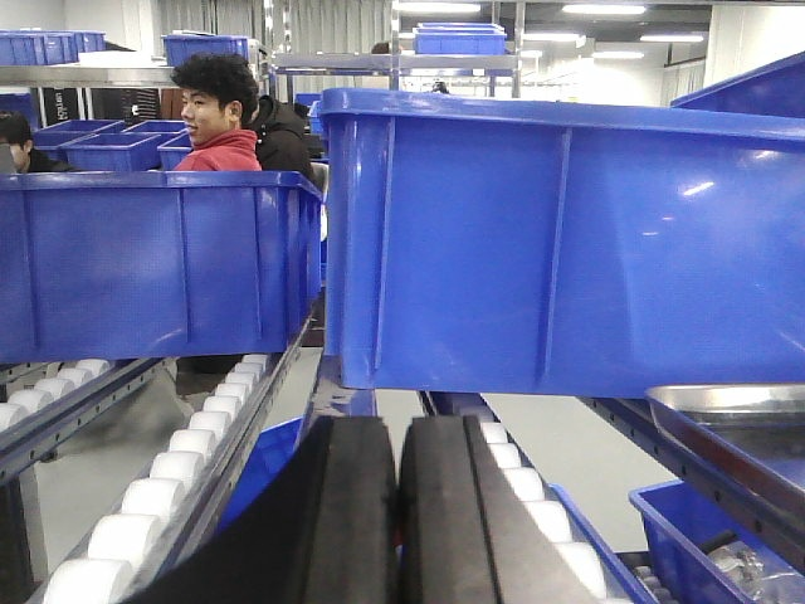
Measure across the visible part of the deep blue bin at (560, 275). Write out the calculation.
Real size ≈ 17.6 cm
Edge pixels: (557, 393), (566, 104)
Size in the image = √((566 - 557)² + (393 - 104)²) = 289 px
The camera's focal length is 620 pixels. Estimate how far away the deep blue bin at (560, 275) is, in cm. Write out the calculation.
Distance = focal length × real size / size in the image = 620 × 17.6 / 289 = 37.8 cm
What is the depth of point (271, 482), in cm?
8.8
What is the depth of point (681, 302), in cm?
39.5
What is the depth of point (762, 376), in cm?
40.1
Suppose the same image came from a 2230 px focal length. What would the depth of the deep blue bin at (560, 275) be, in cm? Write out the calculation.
Distance = focal length × real size / size in the image = 2230 × 17.6 / 289 = 135.8 cm
